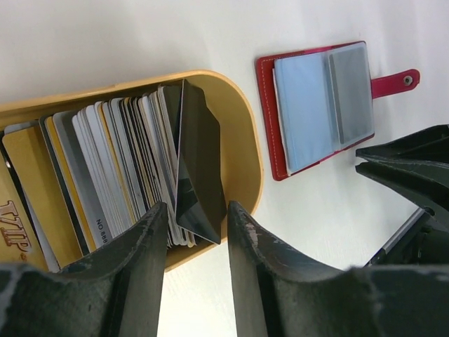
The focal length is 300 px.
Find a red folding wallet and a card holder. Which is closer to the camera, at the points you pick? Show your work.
Red folding wallet: at (400, 82), depth: about 31.2 cm
Card holder: at (318, 88), depth: about 27.1 cm
Depths: 27.1 < 31.2
Answer: card holder
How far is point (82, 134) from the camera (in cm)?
14.3
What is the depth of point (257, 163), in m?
0.195
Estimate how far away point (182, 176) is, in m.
0.156
